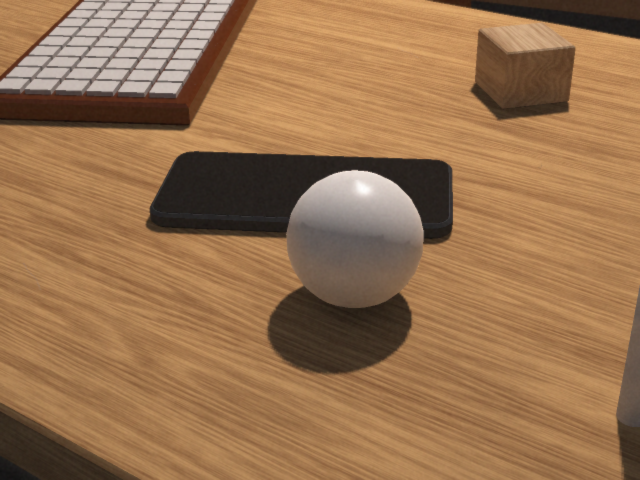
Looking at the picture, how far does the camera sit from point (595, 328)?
395mm

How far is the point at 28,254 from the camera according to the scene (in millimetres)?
451

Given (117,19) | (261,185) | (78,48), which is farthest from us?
(117,19)

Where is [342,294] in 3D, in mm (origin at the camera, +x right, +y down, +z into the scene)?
(9, 22, 386)

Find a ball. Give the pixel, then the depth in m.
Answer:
(355, 239), 0.375 m

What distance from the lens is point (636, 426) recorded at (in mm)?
345

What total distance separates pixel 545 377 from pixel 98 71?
1.183 feet

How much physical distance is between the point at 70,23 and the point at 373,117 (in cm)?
24.5

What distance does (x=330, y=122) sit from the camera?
573 millimetres

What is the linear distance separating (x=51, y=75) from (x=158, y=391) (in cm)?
30.0

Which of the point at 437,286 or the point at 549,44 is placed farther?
the point at 549,44

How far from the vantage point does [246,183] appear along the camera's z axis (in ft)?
1.61

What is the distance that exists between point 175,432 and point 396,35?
42.9cm

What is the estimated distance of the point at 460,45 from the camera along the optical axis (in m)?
0.68

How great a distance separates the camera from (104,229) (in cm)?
47.0

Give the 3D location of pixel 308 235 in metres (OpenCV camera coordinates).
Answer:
(-0.005, -0.002, 0.382)

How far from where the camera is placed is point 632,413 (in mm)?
342

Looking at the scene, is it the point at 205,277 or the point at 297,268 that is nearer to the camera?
the point at 297,268
